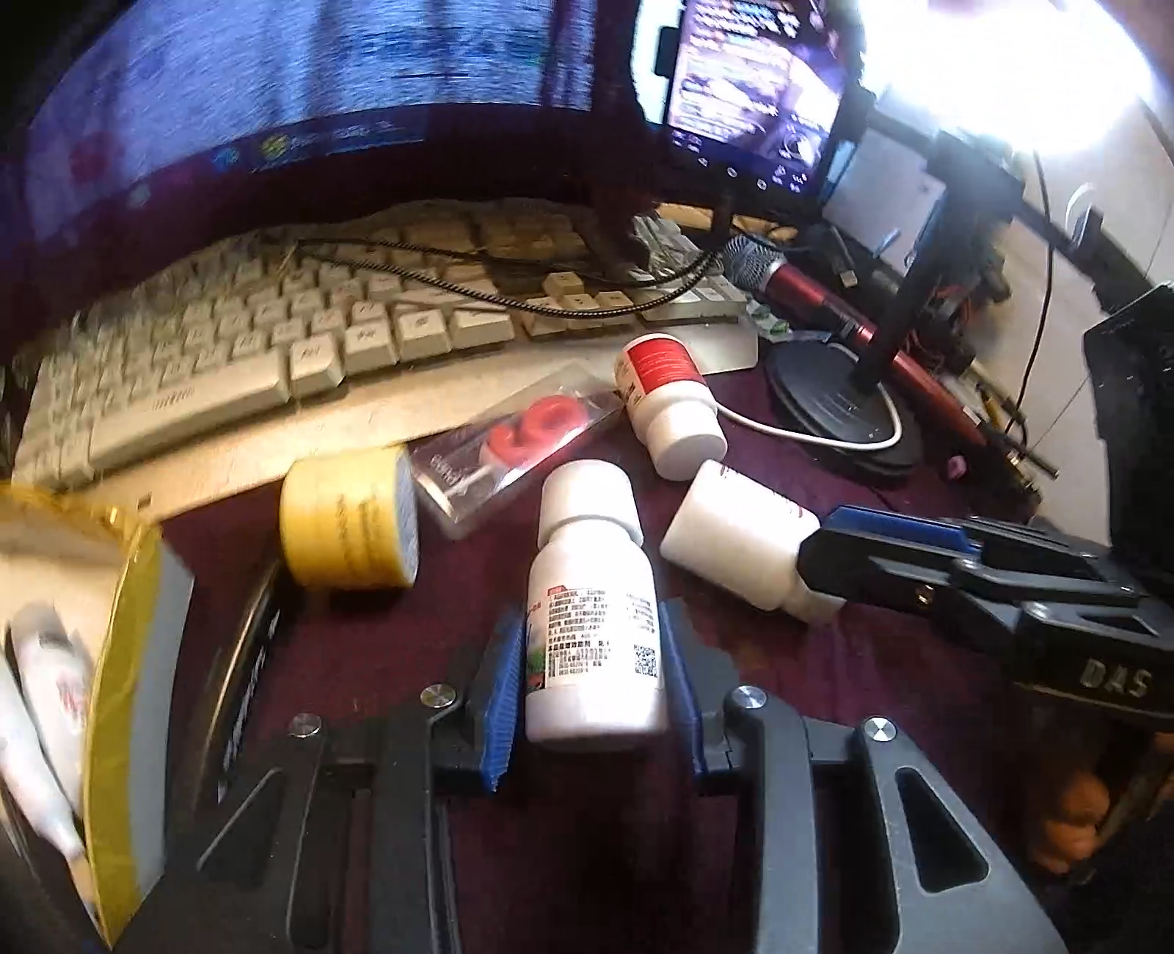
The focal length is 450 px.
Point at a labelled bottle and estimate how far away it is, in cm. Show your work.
Location: (594, 573)
Edge pixels: (527, 605), (657, 605)
Span in the image = 657 - 527 = 130 px
Actual span ≈ 3.1 cm
Distance from the camera = focal length * actual span / span in the image = 450 * 3.1 / 130 = 10.7 cm
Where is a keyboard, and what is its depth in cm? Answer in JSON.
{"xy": [219, 344], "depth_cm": 14.4}
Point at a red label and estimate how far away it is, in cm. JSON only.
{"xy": [664, 363], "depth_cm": 17.2}
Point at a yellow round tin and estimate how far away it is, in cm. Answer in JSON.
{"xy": [344, 521], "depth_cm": 10.6}
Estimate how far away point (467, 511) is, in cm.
14.4
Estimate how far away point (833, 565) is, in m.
0.107
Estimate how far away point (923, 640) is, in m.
0.151
